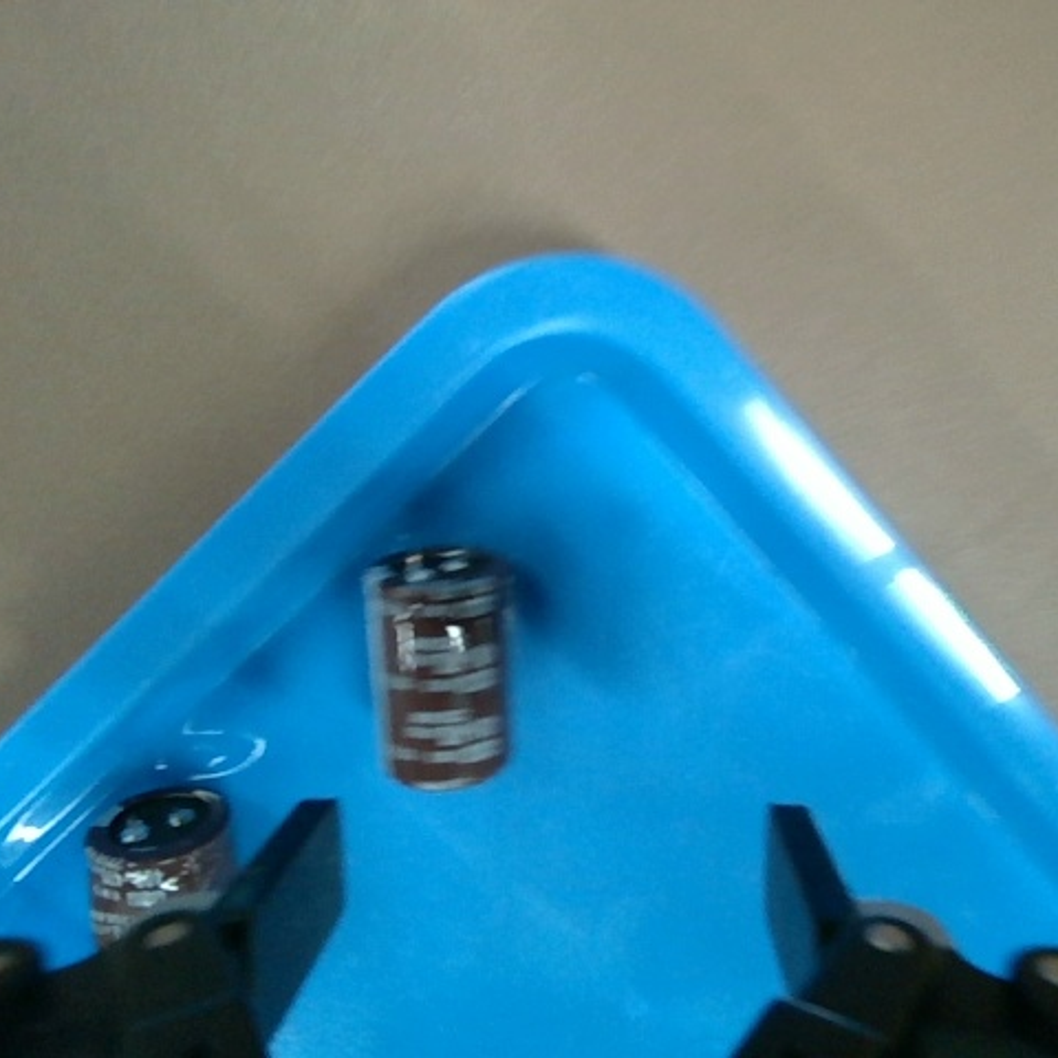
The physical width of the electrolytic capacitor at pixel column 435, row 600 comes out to 2.6 centimeters.
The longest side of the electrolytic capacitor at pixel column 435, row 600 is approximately 4.7 centimeters.
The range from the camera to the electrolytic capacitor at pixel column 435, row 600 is 16.3 centimeters.
